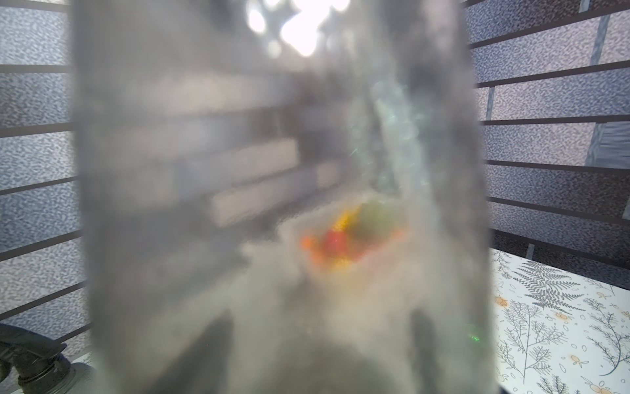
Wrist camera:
Pixel <524, 327> or pixel <519, 102>, farther from camera?
A: pixel <519, 102> B: pixel <524, 327>
Answer: A
Pixel <505, 280> is how far from the camera?
A: 453 mm B: 282 mm
Answer: A
Depth of pixel <66, 67> from the viewer?
A: 385 mm B: 616 mm
Answer: A
